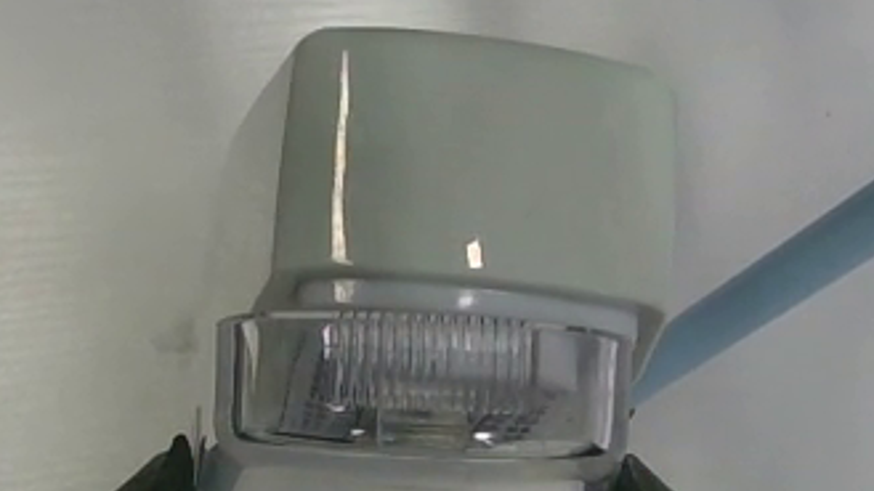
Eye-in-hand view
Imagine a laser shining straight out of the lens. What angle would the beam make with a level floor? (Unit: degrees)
73

